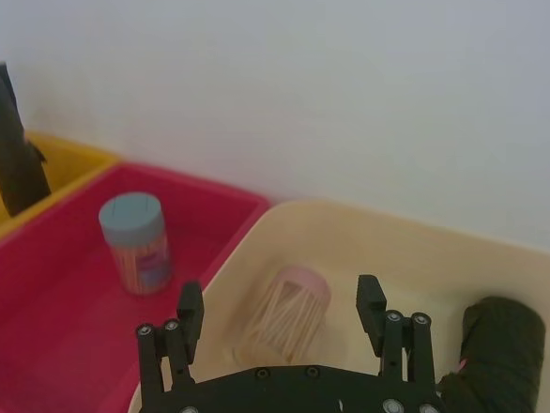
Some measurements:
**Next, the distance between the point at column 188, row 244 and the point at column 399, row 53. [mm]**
254 mm

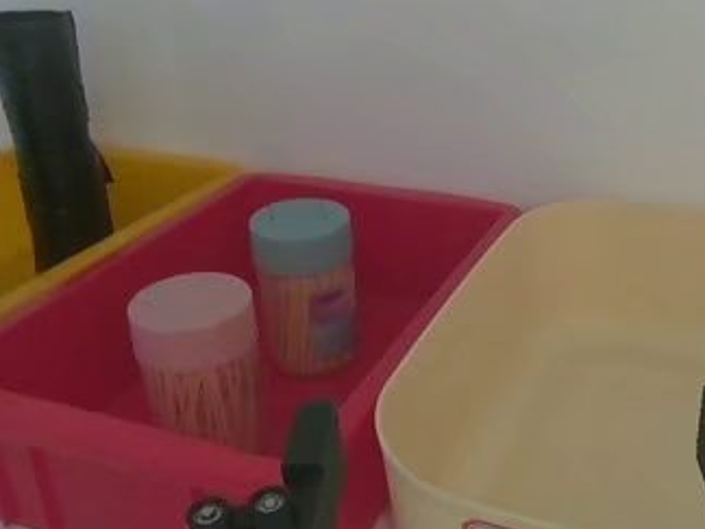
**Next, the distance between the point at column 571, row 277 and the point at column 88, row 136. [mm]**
289 mm

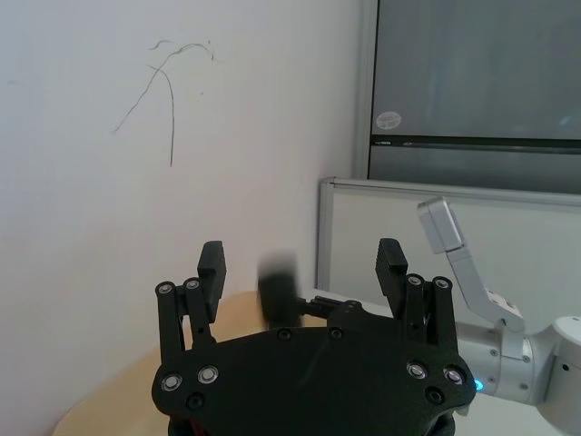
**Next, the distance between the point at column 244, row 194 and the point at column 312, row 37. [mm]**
317 mm

